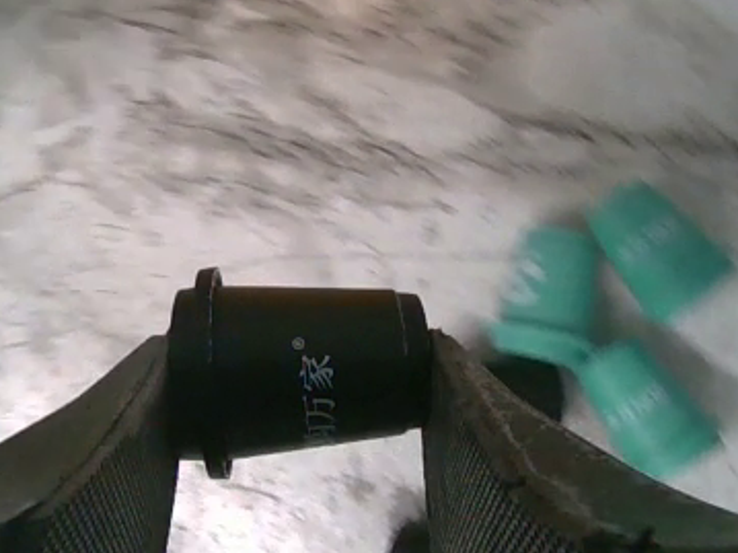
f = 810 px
Question: Give me the depth of the spot at <401, 241>. In inches, please.
Answer: 12.1

Question: Give me the depth of the spot at <175, 543>. In inches, please.
Answer: 12.6

Question: Give me the depth of the spot at <683, 373>. In inches, please.
Answer: 11.3

Question: Give me the depth of the spot at <699, 208>. In inches, please.
Answer: 11.4

